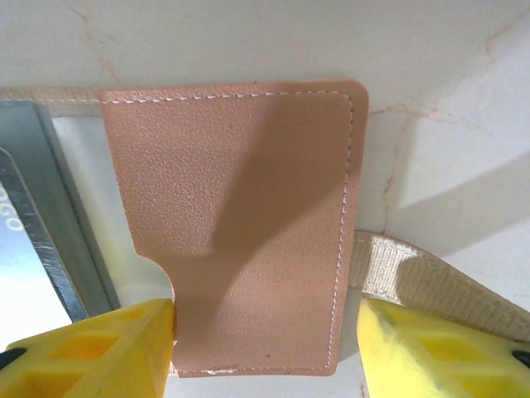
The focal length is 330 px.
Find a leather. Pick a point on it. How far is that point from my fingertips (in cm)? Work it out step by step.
Where the fingertips would meet: at (268, 315), depth ≈ 9.4 cm
Leather: at (238, 176), depth ≈ 7.8 cm
Forward = object depth - fingertip depth = 7.8 - 9.4 = -1.6 cm
Right of the fingertips ≈ -0.7 cm
Down from the fingertips ≈ -3.9 cm
Straight-line distance = √(forward² + right² + down²) = √((-1.6)² + (-0.7)² + (-3.9)²) = 4.3 cm
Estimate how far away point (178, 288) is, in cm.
9.5
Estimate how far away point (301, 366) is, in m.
0.110
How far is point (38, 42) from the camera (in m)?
0.072
